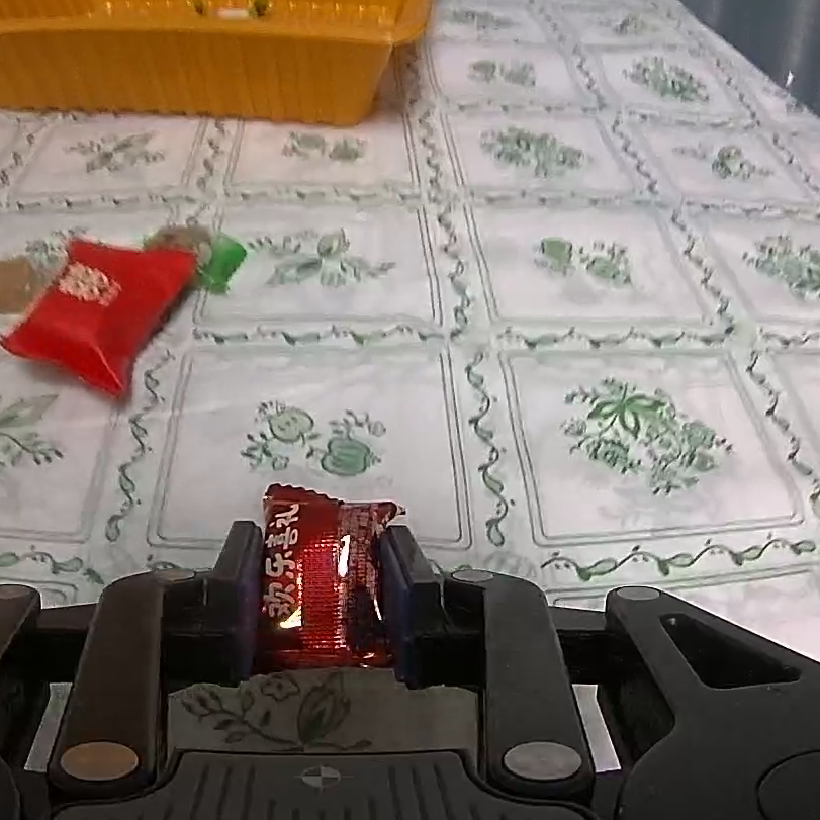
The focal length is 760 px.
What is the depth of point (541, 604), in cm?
8.6
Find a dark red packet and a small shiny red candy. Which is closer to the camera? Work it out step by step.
Dark red packet: pixel (319, 577), depth ~ 12.7 cm
Small shiny red candy: pixel (110, 298), depth ~ 23.1 cm
Comparison: 12.7 < 23.1
Closer to the camera: dark red packet
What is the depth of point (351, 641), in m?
0.119
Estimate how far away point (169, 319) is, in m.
0.255
